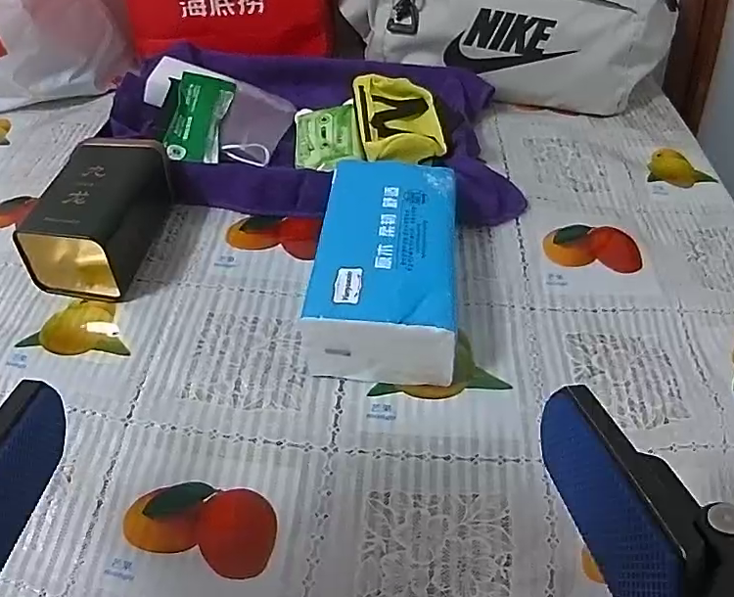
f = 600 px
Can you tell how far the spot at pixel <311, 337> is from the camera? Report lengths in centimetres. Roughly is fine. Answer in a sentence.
The estimated depth of the spot at pixel <311, 337> from the camera is 35 centimetres.
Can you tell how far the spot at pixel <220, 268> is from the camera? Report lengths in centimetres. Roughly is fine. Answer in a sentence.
The estimated depth of the spot at pixel <220, 268> from the camera is 44 centimetres.
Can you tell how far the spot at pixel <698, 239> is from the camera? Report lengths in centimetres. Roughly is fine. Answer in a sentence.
The estimated depth of the spot at pixel <698, 239> from the camera is 46 centimetres.
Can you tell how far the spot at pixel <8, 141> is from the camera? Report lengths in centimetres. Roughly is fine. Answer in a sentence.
The estimated depth of the spot at pixel <8, 141> from the camera is 56 centimetres.
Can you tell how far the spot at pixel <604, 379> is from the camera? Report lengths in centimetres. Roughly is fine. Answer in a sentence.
The estimated depth of the spot at pixel <604, 379> from the camera is 37 centimetres.
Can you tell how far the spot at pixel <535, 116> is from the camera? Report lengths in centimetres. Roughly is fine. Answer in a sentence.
The estimated depth of the spot at pixel <535, 116> from the camera is 59 centimetres.
